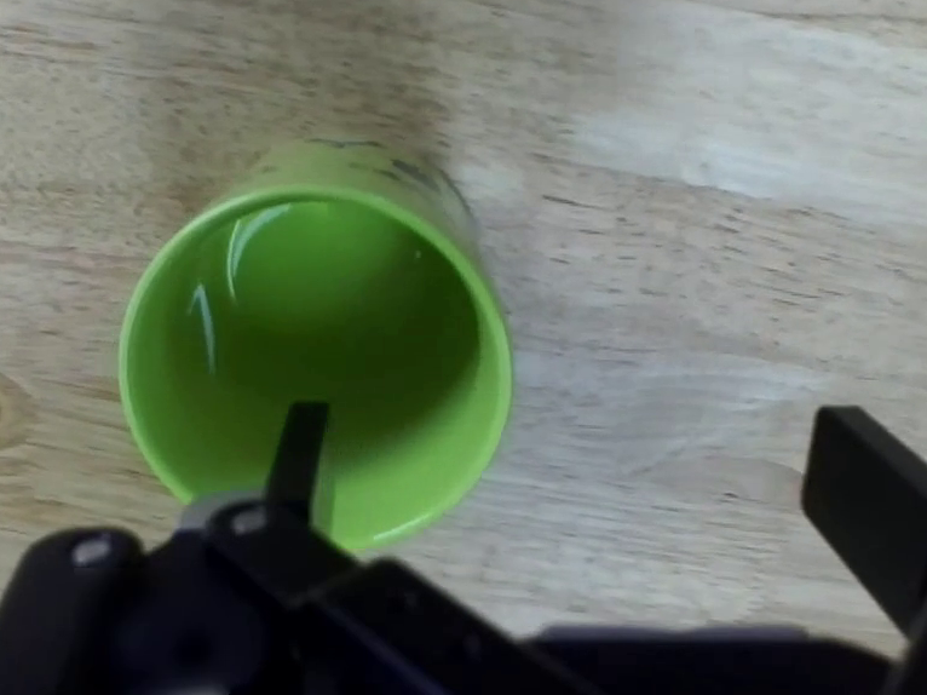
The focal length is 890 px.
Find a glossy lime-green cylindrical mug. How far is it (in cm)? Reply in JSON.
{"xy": [315, 297], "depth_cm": 28.3}
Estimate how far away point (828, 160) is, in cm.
26.9
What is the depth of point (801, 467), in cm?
30.4
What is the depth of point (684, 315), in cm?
28.6
